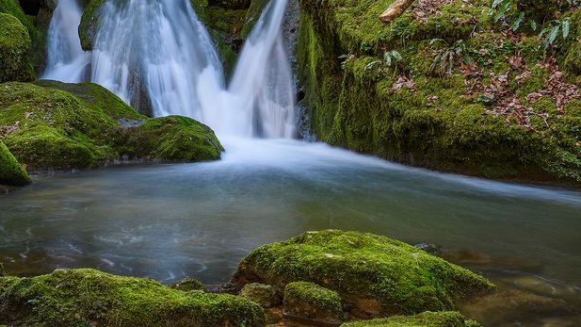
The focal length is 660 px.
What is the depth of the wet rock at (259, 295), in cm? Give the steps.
Edges: (243, 286), (278, 304)
Real span ≈ 30.1 cm
Span in the image = √((278 − 243)² + (304 − 286)²) = 39 px
Distance = focal length × real span / span in the image = 660 × 30.1 / 39 = 509.4 cm
